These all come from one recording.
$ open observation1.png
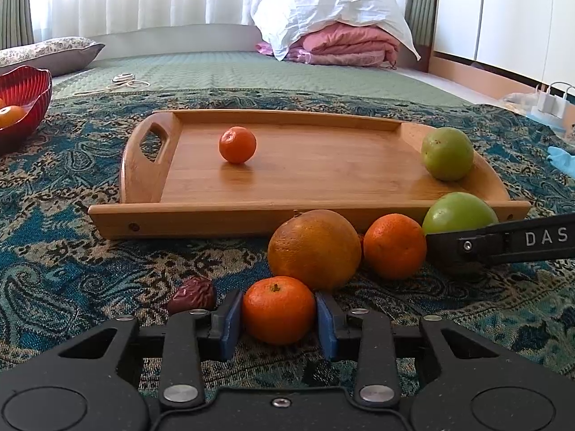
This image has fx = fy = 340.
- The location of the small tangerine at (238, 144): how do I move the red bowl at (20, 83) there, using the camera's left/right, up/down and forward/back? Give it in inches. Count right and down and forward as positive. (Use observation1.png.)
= +16, +6, -5
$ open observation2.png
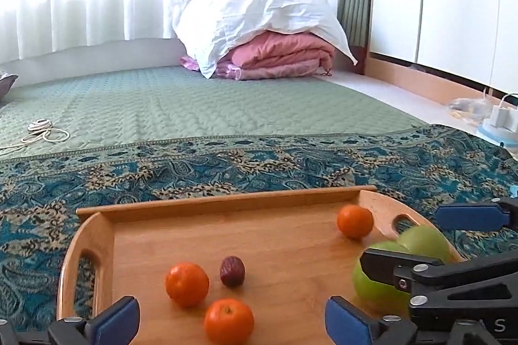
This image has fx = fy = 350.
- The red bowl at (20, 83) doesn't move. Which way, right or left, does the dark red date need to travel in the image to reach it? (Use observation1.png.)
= left
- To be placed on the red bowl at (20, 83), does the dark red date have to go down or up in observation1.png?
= up
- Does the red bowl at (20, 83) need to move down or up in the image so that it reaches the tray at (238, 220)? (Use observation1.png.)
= down
